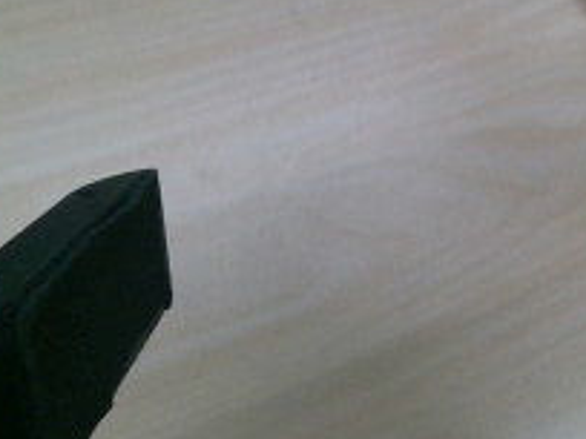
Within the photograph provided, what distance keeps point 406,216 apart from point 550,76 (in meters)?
0.072

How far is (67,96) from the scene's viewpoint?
20.6cm

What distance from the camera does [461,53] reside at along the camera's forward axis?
20.3cm

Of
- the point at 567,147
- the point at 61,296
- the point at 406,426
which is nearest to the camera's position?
the point at 61,296

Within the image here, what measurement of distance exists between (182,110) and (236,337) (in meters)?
0.074

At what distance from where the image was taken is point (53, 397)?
7.2 centimetres

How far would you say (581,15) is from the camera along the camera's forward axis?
0.205m

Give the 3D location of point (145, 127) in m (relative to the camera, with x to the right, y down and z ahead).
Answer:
(-0.045, -0.029, 0.201)

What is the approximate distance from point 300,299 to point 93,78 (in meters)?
0.099

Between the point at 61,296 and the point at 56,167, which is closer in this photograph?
the point at 61,296

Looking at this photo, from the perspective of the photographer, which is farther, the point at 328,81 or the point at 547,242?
the point at 328,81

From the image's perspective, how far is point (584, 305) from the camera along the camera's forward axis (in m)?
0.173

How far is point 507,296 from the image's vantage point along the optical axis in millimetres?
176

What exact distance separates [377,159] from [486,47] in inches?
2.26

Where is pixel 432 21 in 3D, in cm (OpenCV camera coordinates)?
(4.8, -6.9, 20.7)

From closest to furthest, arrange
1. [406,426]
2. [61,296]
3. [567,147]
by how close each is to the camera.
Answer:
[61,296] → [406,426] → [567,147]

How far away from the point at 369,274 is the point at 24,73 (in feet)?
0.420

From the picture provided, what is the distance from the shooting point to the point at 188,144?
0.651ft

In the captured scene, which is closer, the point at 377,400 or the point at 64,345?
the point at 64,345

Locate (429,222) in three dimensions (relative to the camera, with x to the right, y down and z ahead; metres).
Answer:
(0.041, 0.001, 0.185)

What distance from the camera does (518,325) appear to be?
6.81 inches

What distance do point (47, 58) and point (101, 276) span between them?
0.502 ft

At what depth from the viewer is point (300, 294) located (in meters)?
0.181
